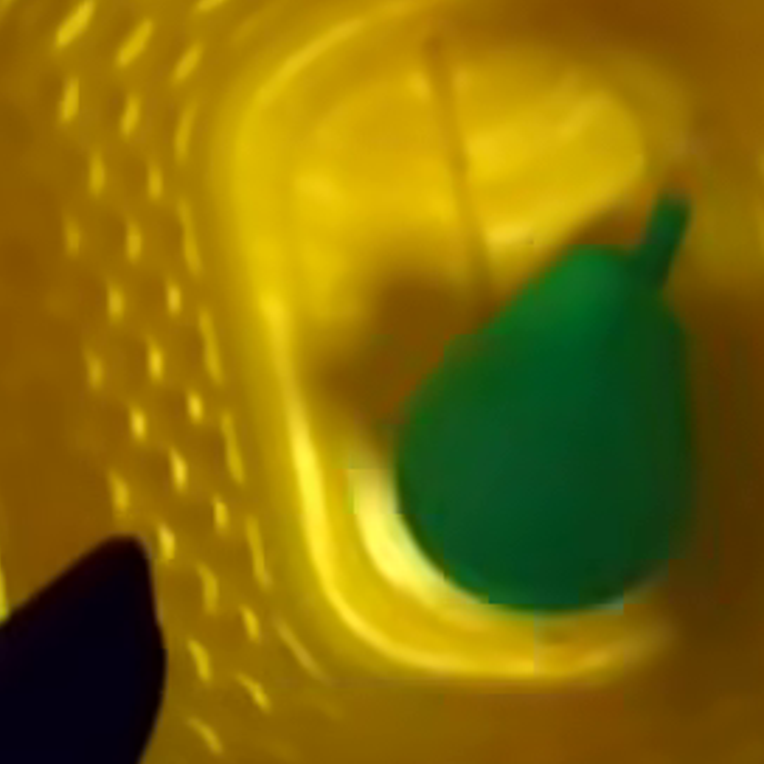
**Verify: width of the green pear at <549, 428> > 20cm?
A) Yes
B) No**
B

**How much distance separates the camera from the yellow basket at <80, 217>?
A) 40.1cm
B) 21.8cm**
B

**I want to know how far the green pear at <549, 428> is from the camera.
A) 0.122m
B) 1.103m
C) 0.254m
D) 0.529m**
C

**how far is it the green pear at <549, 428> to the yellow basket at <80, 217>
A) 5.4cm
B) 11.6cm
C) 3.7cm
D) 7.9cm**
B

